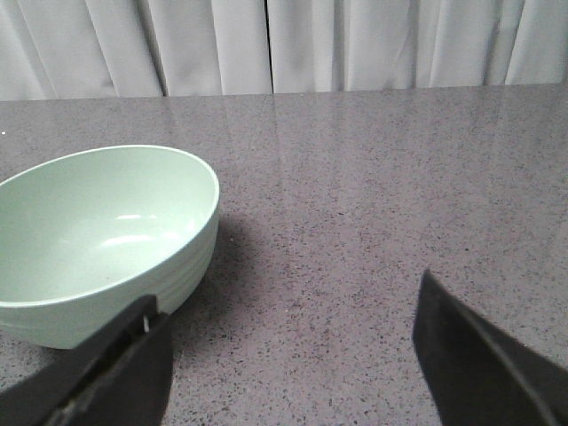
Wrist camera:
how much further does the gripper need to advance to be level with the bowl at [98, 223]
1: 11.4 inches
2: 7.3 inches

1: 11.4 inches

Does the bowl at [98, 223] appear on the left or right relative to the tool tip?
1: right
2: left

2: left

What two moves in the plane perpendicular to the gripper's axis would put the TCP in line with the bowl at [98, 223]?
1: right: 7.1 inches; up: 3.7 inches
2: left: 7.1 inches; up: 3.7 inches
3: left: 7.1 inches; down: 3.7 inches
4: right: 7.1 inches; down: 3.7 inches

3: left: 7.1 inches; down: 3.7 inches

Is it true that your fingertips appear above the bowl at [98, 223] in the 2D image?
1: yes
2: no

2: no

